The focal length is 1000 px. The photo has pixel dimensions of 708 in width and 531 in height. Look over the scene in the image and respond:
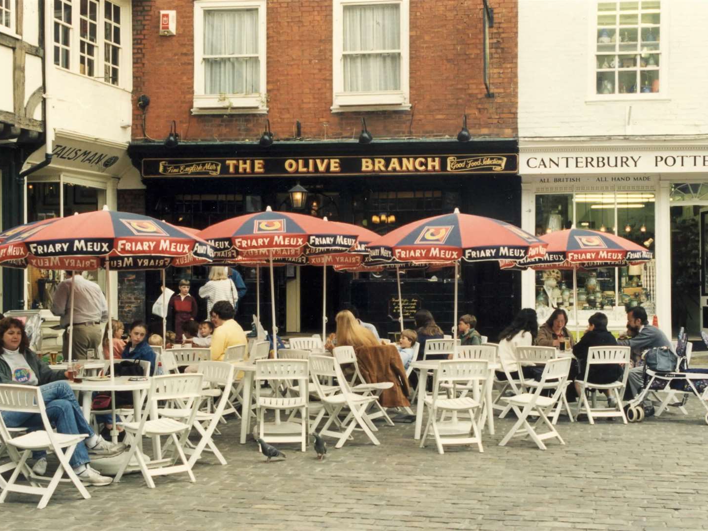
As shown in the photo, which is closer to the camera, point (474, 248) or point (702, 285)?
point (474, 248)

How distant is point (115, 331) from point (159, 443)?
435 cm

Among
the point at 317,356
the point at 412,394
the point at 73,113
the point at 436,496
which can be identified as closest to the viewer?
the point at 436,496

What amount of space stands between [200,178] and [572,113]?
6.98 metres

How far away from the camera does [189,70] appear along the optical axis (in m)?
18.9

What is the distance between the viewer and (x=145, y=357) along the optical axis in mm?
10640

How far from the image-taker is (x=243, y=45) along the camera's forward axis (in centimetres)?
1890

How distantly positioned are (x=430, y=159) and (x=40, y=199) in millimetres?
6910

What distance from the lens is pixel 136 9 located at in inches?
747

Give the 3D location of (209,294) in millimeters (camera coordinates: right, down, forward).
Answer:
(-2477, 500, 17115)

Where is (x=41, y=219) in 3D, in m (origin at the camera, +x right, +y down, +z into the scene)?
(-5.41, -0.79, 17.28)

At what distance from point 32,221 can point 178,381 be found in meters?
10.1

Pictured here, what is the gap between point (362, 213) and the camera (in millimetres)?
18891

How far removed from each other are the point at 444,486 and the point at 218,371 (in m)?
2.58

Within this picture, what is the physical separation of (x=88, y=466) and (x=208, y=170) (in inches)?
430

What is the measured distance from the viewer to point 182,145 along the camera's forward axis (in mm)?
18519

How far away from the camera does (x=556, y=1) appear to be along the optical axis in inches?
715

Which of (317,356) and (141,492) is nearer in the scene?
(141,492)

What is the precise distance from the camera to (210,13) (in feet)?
62.3

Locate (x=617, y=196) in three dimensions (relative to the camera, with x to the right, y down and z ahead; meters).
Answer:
(4.83, -1.27, 18.39)

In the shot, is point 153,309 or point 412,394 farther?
point 153,309

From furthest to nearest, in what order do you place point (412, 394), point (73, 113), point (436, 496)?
point (73, 113)
point (412, 394)
point (436, 496)

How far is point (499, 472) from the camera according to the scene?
29.0 feet
